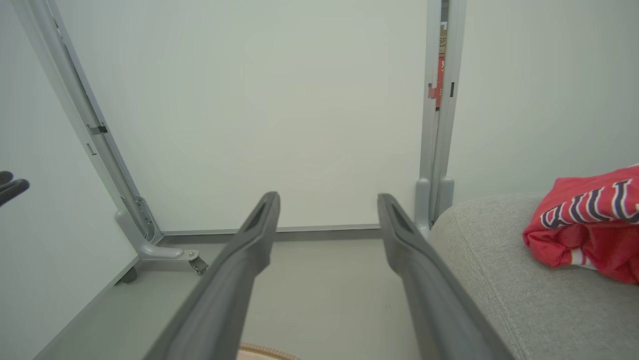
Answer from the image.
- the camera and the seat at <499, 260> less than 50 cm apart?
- yes
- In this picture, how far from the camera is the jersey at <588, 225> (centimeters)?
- It's roughly 22 cm from the lens.
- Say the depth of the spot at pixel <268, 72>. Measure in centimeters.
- Close to 63 cm.
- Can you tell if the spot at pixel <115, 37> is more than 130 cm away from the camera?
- no
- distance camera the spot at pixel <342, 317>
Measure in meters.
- 0.60 m.
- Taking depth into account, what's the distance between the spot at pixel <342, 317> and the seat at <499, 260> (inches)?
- 17 in
